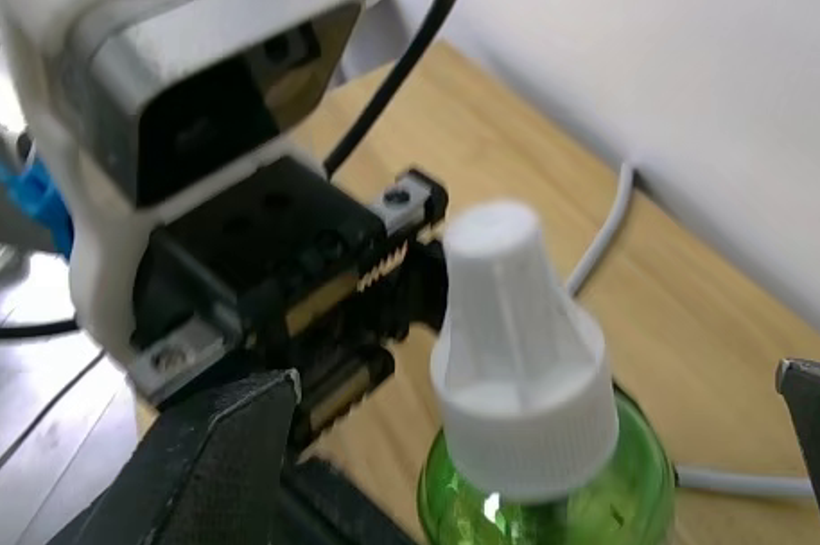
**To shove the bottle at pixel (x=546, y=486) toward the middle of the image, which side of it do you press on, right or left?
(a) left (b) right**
b

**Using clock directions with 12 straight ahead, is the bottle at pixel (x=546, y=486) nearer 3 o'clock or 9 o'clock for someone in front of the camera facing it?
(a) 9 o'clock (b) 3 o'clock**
a

